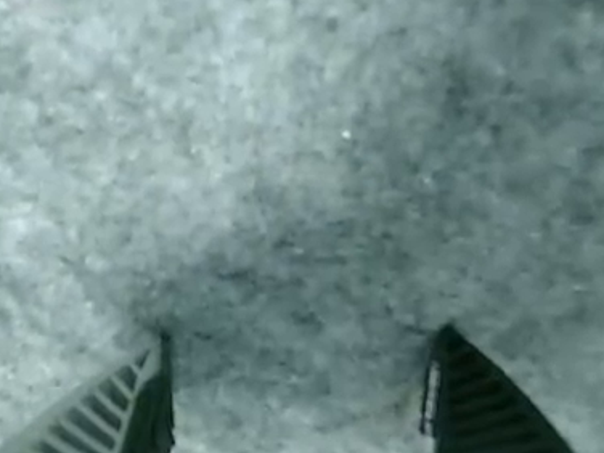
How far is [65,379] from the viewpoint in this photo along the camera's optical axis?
0.434 ft

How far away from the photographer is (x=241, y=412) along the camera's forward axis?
0.479ft

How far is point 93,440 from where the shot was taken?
116 millimetres

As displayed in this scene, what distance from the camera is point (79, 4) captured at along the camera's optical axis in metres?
0.090

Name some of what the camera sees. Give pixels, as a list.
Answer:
- mat (216,87)

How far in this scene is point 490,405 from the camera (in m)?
0.128

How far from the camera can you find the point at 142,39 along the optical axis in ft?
0.309

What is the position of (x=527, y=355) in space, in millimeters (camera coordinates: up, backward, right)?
(-24, -139, 41)

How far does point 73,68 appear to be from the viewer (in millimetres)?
94

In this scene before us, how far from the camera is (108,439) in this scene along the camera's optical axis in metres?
0.117
